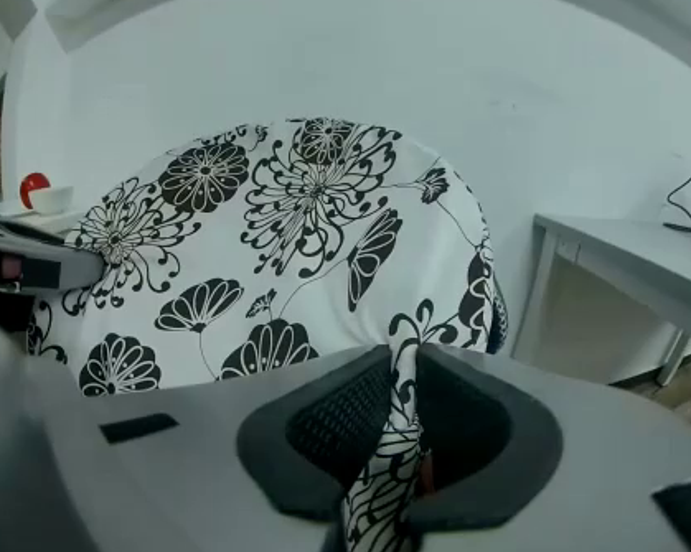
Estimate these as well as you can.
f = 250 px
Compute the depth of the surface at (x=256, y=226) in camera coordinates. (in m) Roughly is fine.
0.19 meters
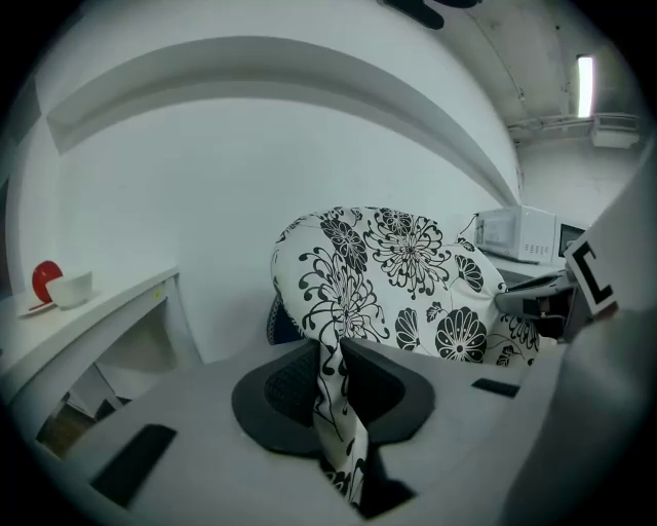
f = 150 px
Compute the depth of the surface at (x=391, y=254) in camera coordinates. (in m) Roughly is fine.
0.19 meters
